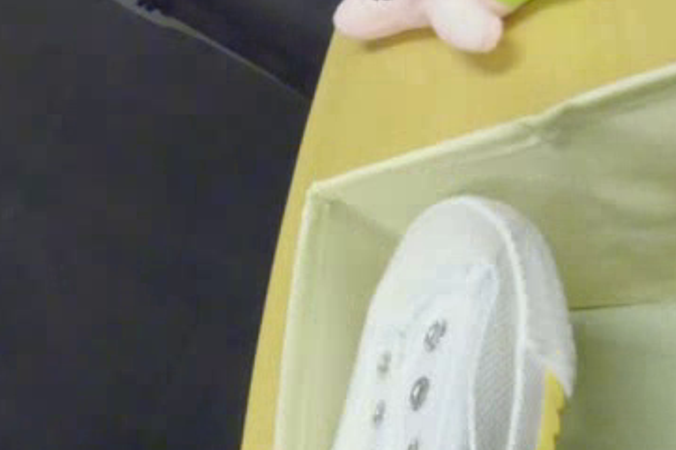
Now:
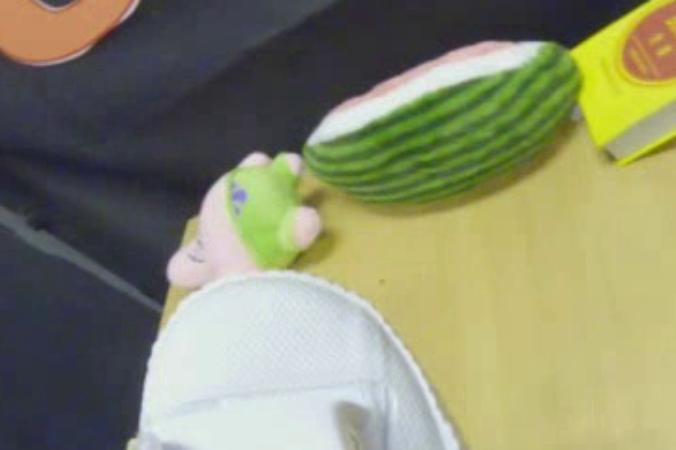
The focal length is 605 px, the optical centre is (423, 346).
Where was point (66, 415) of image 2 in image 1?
[179, 228]
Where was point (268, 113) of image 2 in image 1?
out of view
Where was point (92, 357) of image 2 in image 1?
[216, 158]
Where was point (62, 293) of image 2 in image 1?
[181, 83]
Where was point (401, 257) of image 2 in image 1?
out of view
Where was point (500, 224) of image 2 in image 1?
out of view
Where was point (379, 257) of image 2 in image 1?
out of view
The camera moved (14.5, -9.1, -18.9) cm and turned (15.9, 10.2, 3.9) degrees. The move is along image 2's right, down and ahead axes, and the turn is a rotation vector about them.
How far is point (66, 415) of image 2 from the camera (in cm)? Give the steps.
In image 1: (179, 228)
Lens distortion: too large to triangulate
Depth ≈ 96.6 cm
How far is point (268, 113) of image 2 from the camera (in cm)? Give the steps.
In image 1: out of view, so can't triangulate
Depth ≈ 77.4 cm
